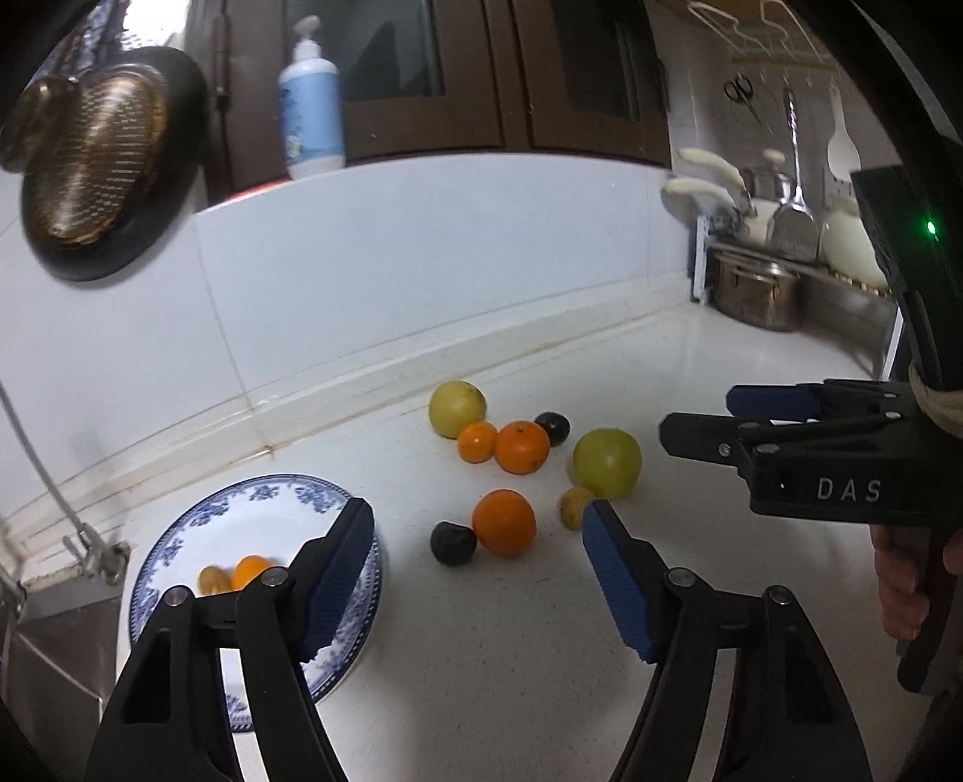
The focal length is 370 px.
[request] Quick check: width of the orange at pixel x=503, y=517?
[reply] 3.9 cm
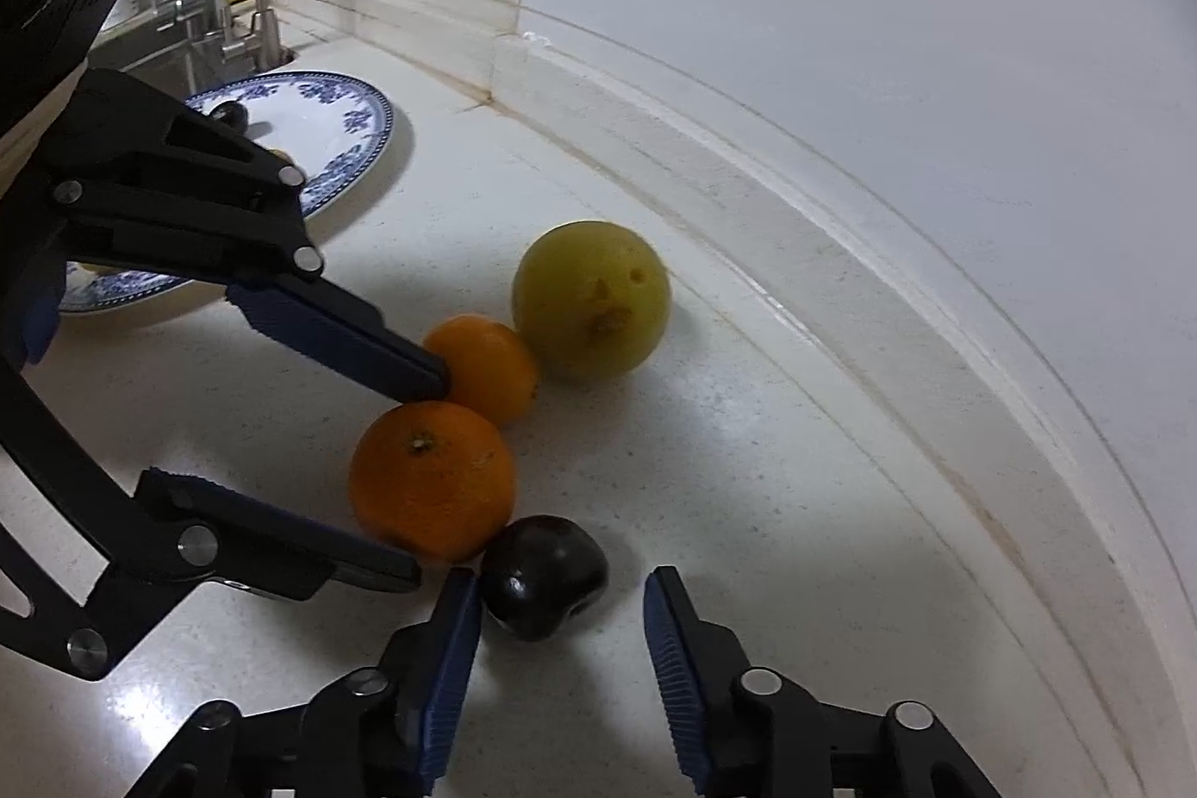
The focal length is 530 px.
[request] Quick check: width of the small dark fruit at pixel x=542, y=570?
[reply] 2.8 cm
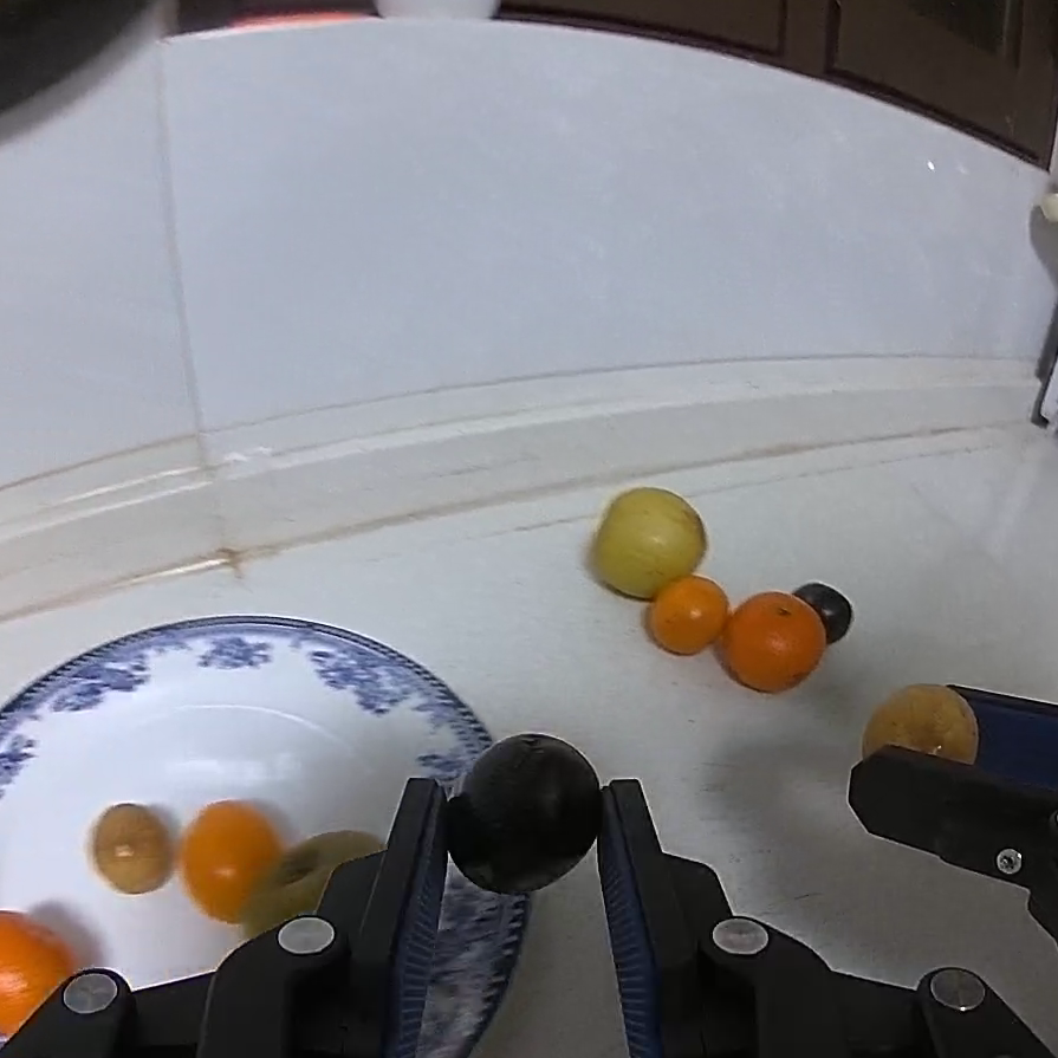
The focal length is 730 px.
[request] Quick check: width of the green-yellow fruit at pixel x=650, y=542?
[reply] 4.5 cm
